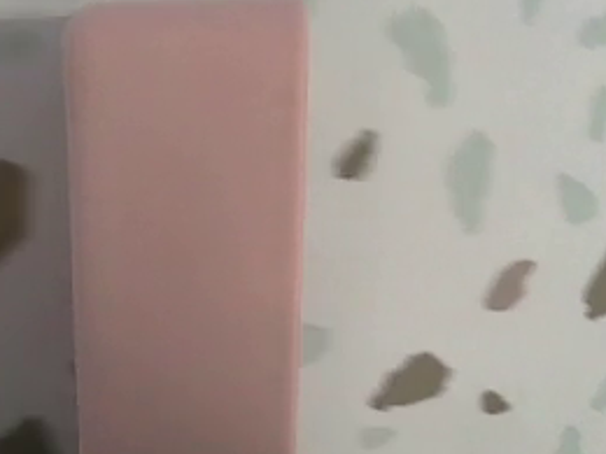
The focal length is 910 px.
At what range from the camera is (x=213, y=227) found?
0.340 ft

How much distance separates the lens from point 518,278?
0.630 ft

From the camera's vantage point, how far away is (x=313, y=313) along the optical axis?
166 millimetres

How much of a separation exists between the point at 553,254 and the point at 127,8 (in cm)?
12.3

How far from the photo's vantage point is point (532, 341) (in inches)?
7.78

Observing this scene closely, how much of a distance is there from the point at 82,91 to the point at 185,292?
0.082 feet

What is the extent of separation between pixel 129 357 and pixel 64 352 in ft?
0.136

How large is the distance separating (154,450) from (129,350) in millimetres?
13

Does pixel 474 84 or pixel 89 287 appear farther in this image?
pixel 474 84

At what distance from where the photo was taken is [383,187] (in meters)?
0.170

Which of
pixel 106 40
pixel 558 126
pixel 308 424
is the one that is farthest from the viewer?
pixel 558 126

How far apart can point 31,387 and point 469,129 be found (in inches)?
3.72

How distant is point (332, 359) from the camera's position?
0.170 m

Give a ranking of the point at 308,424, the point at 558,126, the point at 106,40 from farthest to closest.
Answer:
the point at 558,126 > the point at 308,424 > the point at 106,40

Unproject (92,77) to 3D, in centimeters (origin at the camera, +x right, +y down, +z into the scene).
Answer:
(-2.3, -1.6, 10.0)

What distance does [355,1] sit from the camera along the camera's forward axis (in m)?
0.161

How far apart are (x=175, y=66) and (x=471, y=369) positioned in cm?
11.2

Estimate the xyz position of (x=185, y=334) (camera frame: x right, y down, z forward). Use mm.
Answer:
(-14, 13, 105)

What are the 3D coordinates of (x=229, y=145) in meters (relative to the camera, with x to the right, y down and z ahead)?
(-0.008, -0.009, 0.102)

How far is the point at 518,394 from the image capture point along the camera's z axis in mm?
198

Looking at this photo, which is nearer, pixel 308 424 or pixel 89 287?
pixel 89 287

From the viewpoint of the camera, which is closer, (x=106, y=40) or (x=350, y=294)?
(x=106, y=40)

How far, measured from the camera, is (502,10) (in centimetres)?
17.8
